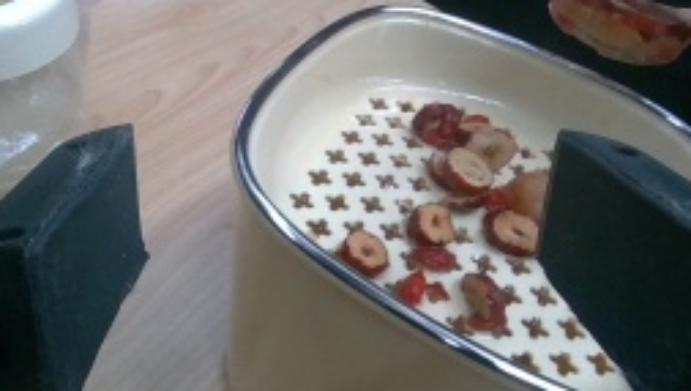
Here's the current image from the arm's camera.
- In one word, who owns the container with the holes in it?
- Unknown
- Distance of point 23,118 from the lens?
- 15.4 centimetres.
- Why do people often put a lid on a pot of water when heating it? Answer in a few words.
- To make it boil faster.
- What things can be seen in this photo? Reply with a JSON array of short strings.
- ["container with a perforated tray", "dried red fruit slices", "two gripper jaws", "wood-grain surface", "clear jar", "clear package with red contents"]
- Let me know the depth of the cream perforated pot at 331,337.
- 15.5 centimetres.
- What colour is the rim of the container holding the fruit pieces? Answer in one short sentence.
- The rim is shiny silver.
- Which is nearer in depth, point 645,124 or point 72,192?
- Point 72,192.
